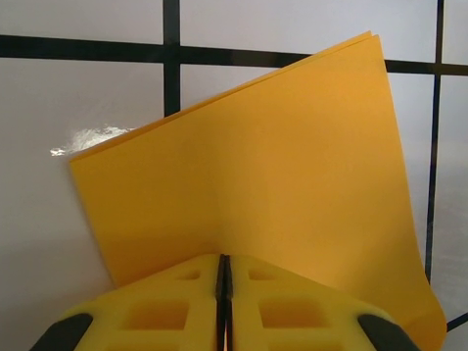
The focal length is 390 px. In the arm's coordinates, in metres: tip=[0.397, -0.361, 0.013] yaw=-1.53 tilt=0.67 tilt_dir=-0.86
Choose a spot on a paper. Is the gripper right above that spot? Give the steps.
Paper: at (270, 177)
Where the gripper would land: (220, 268)
Offset right in the image ≈ 0.015 m
Offset up in the image ≈ 0.021 m
Image right, in the arm's axes = (cos(yaw), sin(yaw)) = (cos(-1.53), sin(-1.53)) = (0.041, -0.999)
Image up, in the arm's axes = (-sin(yaw), cos(yaw)) = (0.999, 0.041)
Move = offset right × image right + offset up × image up = 0.015 × (0.041, -0.999) + 0.021 × (0.999, 0.041) = (0.022, -0.014) m
Target = tip + move = (0.397, -0.361) + (0.022, -0.014) = (0.419, -0.375) m
Length of the move = √(0.022² + (-0.014)²) = 0.026 m
Lined up (within 0.02 m)? 0.026 ≥ 0.02, so no
